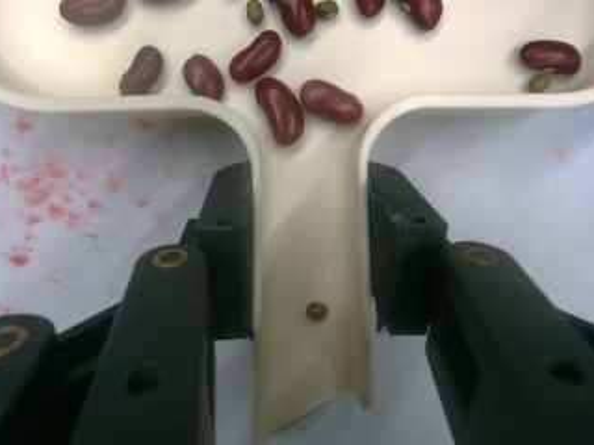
(1) I'd like the distance from the camera to the spot at x=446, y=206. Measure in centimeters. A rough figure will do.
Solution: 11 centimeters
(2) distance camera the spot at x=281, y=377
Measure in centimeters. A rough figure will do.
Solution: 10 centimeters
(3) Depth estimate for the spot at x=327, y=17, please. Measure in centimeters. A rough figure will do.
Solution: 9 centimeters
(4) Find the depth of the spot at x=54, y=164. Measure in centimeters. A rough figure will do.
Solution: 10 centimeters
